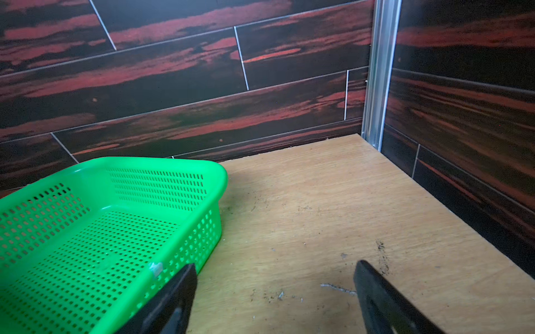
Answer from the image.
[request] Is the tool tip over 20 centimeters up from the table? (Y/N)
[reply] N
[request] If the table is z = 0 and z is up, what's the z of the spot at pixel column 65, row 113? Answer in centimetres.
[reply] 17.2
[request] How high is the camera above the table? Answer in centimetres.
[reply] 22.1
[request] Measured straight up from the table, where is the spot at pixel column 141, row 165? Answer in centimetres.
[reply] 8.5
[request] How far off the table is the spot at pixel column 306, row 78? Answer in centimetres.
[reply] 15.1
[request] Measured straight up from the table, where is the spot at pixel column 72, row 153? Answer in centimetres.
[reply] 8.6
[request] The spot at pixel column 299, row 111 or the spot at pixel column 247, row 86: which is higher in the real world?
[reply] spot at pixel column 247, row 86
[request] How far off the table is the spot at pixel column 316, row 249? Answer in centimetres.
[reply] 0.0
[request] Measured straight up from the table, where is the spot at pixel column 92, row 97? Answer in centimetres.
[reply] 19.3
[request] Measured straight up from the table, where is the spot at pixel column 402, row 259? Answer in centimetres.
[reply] 0.0
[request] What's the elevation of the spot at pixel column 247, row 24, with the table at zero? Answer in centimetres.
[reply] 26.1
